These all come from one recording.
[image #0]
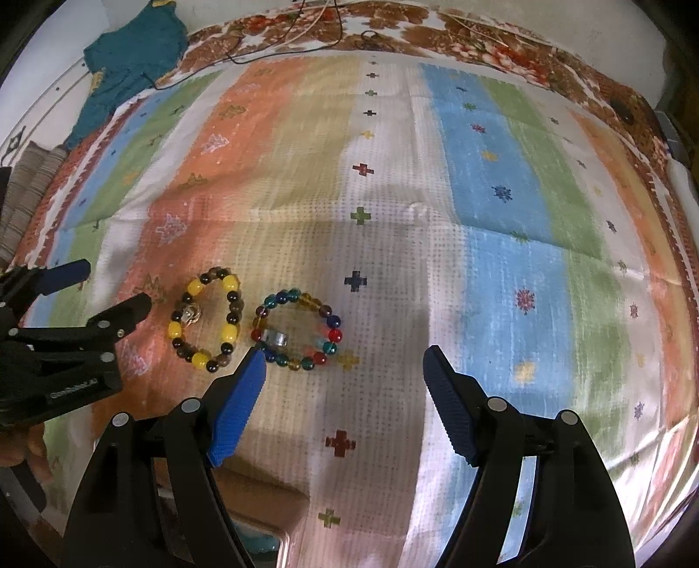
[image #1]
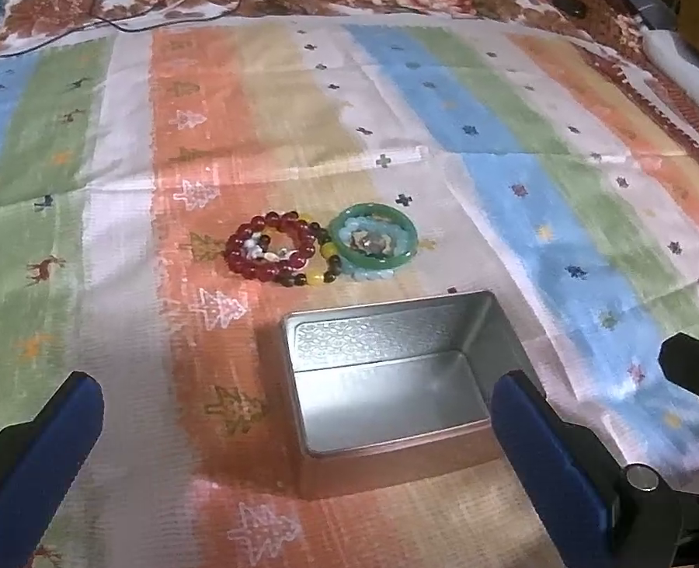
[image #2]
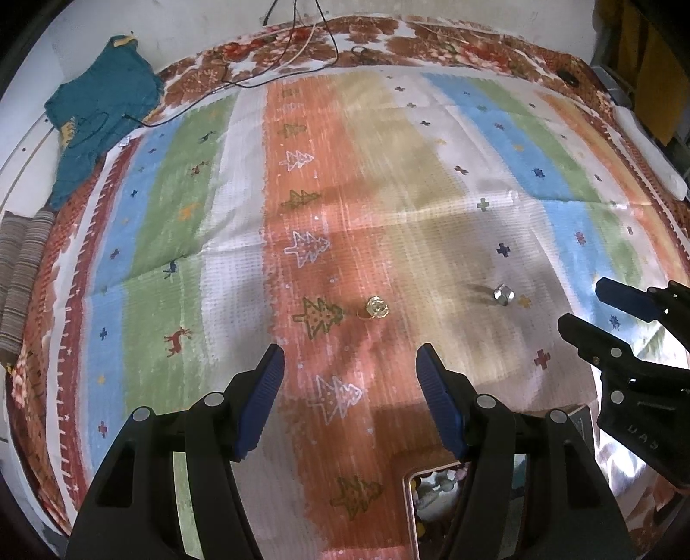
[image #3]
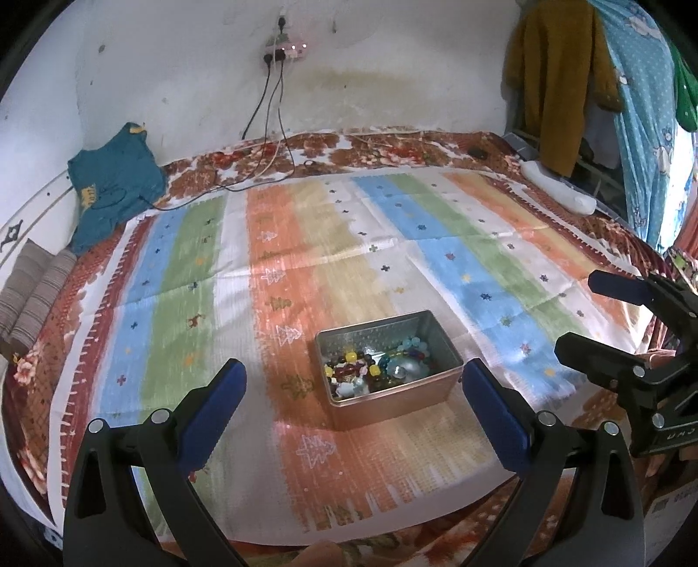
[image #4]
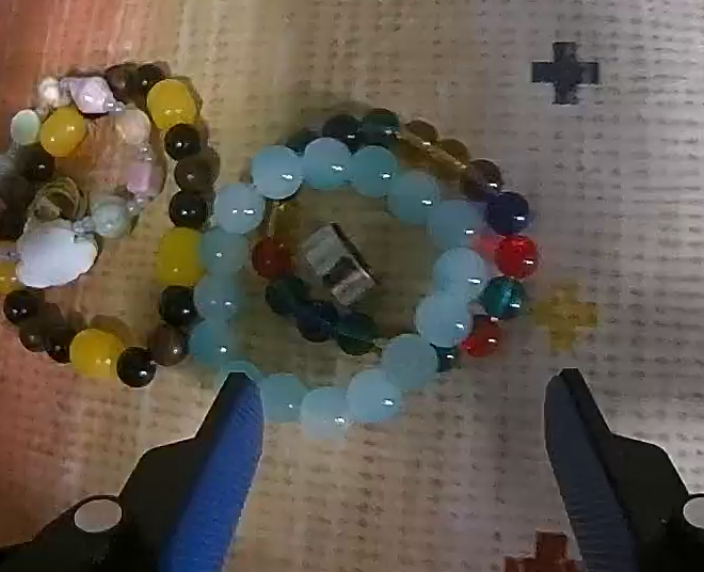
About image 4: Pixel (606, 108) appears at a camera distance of 14.1 centimetres.
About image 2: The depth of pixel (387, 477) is 16.0 centimetres.
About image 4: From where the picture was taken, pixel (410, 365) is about 13.5 centimetres away.
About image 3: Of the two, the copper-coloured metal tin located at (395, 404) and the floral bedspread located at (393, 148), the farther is the floral bedspread.
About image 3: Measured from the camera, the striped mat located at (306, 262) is 47.8 centimetres away.
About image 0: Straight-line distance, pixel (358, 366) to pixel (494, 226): 16.8 centimetres.
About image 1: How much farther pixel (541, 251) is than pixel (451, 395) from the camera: 11.5 centimetres.
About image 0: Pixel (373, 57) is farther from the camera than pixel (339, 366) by 18.1 centimetres.
